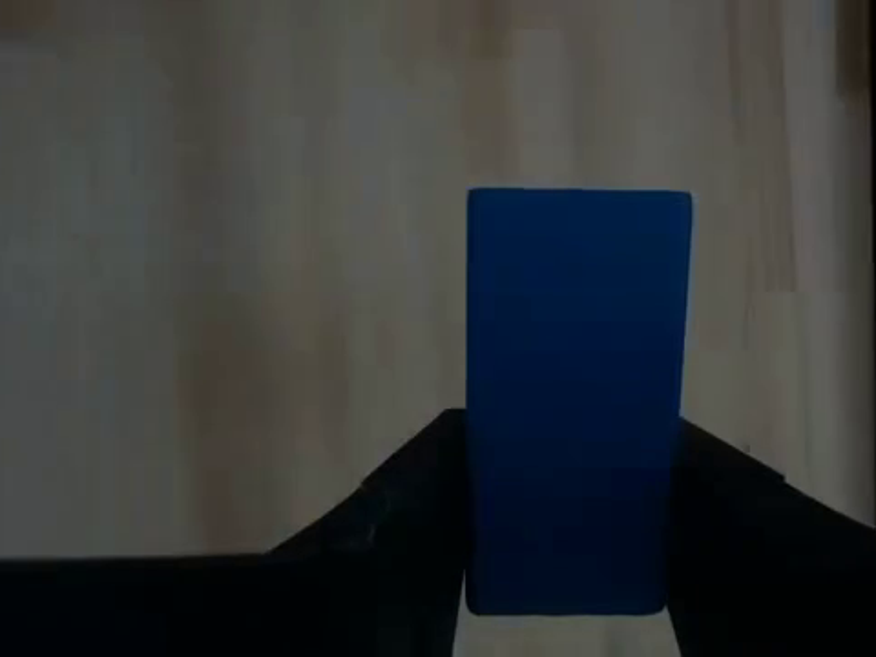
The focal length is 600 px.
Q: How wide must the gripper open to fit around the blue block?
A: 29 millimeters
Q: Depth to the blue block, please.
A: 77 millimeters
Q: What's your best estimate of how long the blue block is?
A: 61 millimeters
